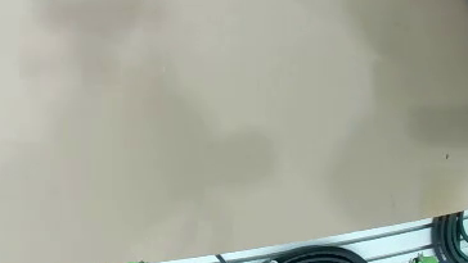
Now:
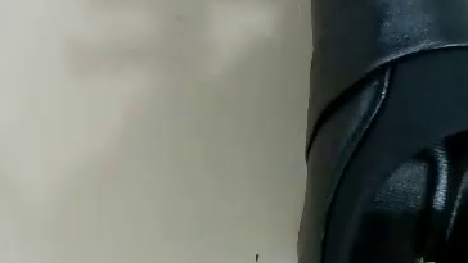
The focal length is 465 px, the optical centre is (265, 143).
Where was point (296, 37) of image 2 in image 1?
[448, 27]
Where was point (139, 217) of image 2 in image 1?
[382, 146]
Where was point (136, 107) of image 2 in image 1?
[377, 79]
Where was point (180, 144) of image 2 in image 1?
[401, 96]
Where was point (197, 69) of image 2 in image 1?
[405, 52]
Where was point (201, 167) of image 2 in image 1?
[413, 107]
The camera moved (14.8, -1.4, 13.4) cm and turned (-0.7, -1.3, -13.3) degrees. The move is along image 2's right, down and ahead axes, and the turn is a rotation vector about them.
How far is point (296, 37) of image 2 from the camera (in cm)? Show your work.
Match in image 1: (448, 27)
Lens distortion: too large to triangulate
Depth by eye: about 18.3 cm
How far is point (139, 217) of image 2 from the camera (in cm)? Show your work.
Match in image 1: (382, 146)
Lens distortion: small
Corrected for the turn = (382, 146) rotated by (0.7, 1.3, 13.3) degrees = (390, 169)
Shift in x = 390 - 139 = 251 px
Pixels from centre = 390 - 265 = 125 px
Depth = (focal length * move right - pixels from centre * move ahead) / shift = (465 * 14.8 - 125 * 13.4) / 251 = (6882 - 1675) / 251 = 5207 / 251 = 20.7 cm
